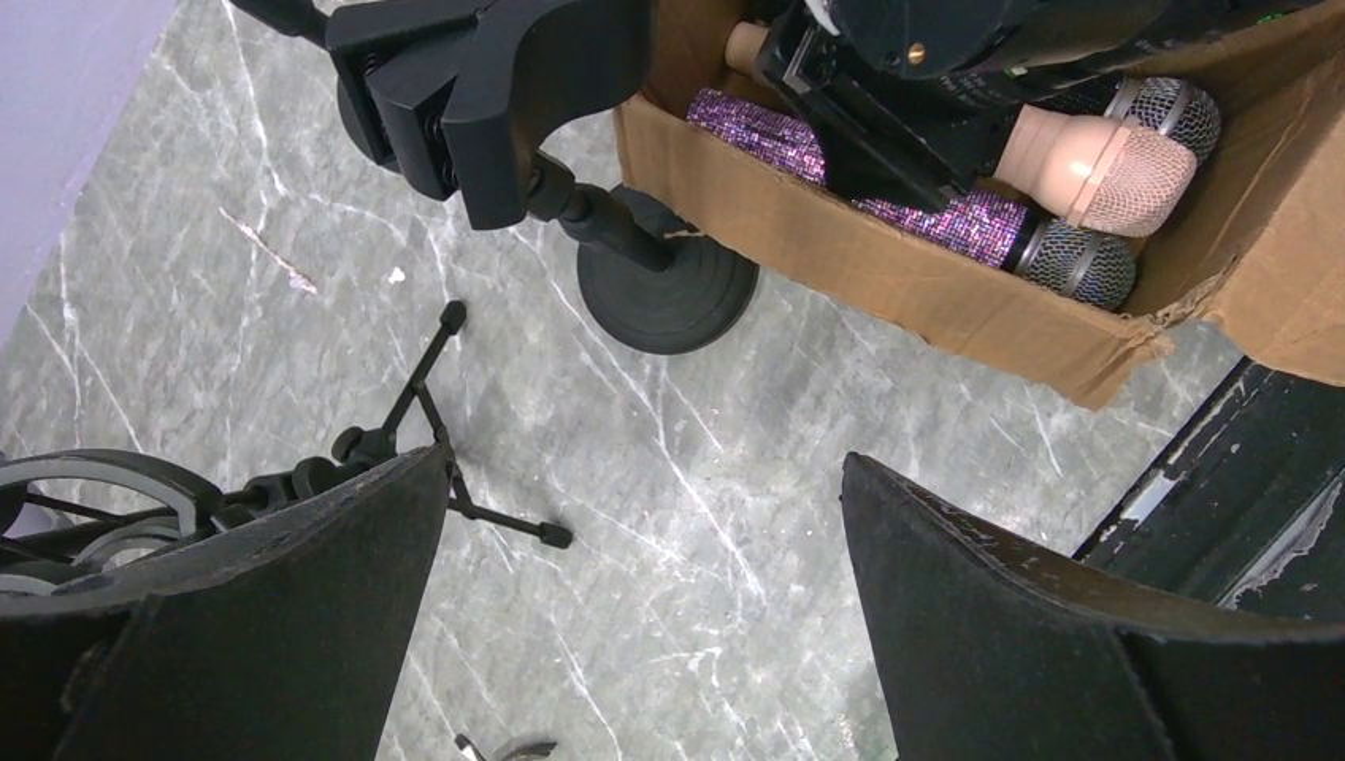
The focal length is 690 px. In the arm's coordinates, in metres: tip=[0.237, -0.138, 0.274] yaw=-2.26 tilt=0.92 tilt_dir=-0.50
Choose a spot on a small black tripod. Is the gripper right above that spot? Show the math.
Small black tripod: pixel (416, 376)
Spot straight below the gripper: (766, 421)
Offset right in the image ≈ -0.200 m
Offset up in the image ≈ 0.024 m
Image right, in the arm's axes = (cos(yaw), sin(yaw)) = (cos(-2.26), sin(-2.26)) = (-0.636, -0.772)
Image up, in the arm's axes = (-sin(yaw), cos(yaw)) = (0.772, -0.636)
Move = offset right * image right + offset up * image up = -0.200 * (-0.636, -0.772) + 0.024 * (0.772, -0.636) = (0.146, 0.139) m
Target = tip + move = (0.237, -0.138) + (0.146, 0.139) = (0.383, 0.001) m
Distance to move = sqrt(0.146^2 + 0.139^2) = 0.202 m
Lined up (within 0.02 m)? 0.202 >= 0.02, so no
